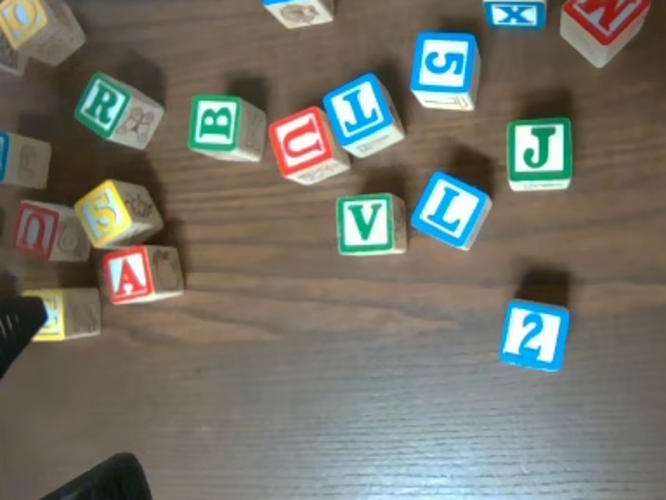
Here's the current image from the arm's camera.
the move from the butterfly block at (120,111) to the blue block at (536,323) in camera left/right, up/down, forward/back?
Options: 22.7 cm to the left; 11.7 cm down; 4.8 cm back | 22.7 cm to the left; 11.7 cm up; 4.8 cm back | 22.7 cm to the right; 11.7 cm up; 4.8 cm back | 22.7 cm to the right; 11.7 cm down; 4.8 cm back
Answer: 22.7 cm to the right; 11.7 cm down; 4.8 cm back
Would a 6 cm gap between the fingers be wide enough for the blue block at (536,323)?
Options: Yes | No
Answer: Yes
